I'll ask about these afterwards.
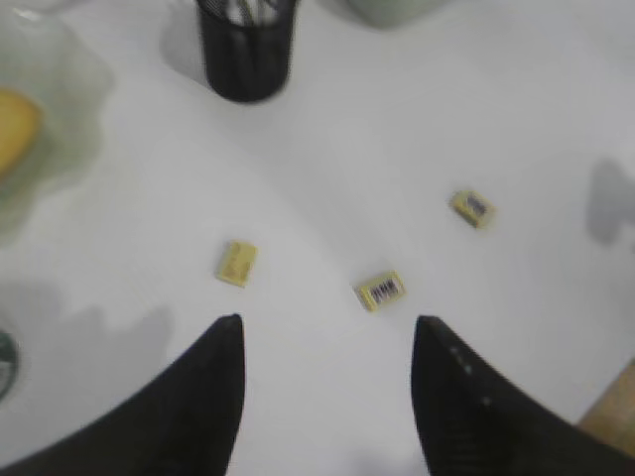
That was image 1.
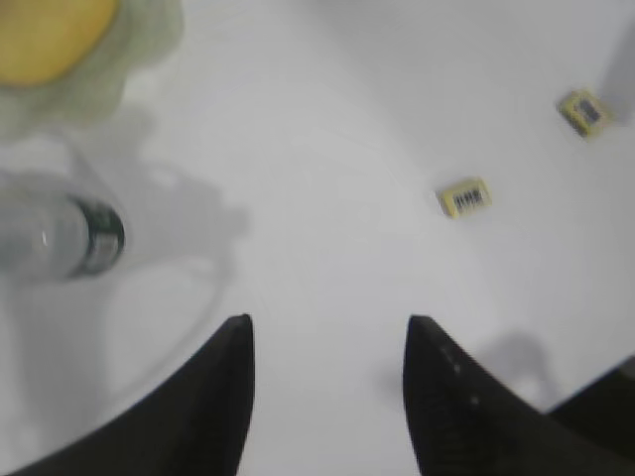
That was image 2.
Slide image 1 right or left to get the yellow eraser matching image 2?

right

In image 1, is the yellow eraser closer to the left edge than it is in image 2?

yes

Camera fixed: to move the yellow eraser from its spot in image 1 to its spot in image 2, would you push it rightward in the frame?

yes

